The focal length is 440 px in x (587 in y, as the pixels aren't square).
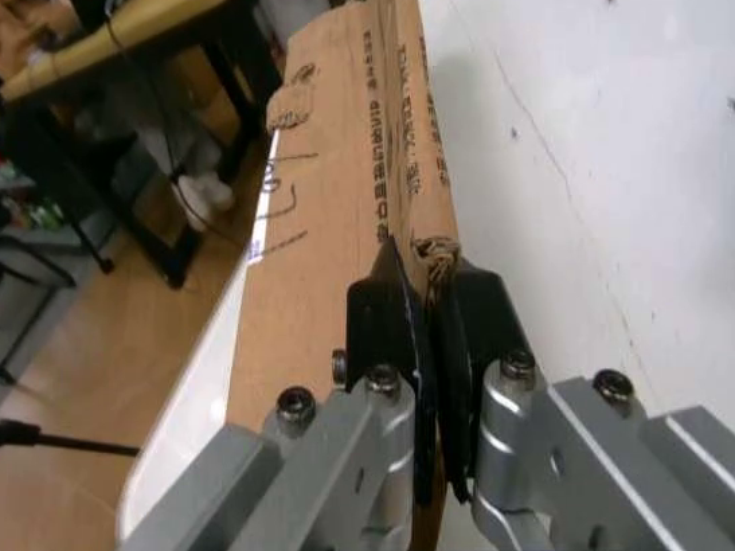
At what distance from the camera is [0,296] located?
236.0 centimetres

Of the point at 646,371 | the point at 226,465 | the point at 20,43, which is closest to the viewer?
the point at 226,465

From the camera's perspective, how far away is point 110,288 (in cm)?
194.8

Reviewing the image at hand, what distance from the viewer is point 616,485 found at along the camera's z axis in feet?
0.207

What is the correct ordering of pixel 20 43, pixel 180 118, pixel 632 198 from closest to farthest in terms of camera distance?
pixel 632 198 → pixel 20 43 → pixel 180 118

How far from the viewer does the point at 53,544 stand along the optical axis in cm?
134.2

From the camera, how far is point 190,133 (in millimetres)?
1640

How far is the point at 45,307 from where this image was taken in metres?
2.110

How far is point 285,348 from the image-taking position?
0.151 metres

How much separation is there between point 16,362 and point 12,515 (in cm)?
68.5

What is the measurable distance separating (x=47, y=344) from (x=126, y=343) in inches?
21.33

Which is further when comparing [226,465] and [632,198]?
[632,198]

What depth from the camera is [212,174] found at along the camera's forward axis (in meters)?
1.756

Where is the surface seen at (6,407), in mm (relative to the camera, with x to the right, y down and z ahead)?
(-1509, 414, 1812)

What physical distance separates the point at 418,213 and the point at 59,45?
4.721ft

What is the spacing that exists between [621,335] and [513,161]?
8.0 cm

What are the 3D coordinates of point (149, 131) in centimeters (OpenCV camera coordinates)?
(-77.3, -38.5, 153.5)

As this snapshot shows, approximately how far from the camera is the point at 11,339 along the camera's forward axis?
207.1 centimetres

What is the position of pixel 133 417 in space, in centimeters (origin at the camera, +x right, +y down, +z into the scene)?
(-78.1, 35.5, 145.7)

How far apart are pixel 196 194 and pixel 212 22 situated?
85.5cm

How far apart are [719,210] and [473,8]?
185mm

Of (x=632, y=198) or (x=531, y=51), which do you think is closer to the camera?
(x=632, y=198)

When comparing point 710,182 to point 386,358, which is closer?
point 386,358
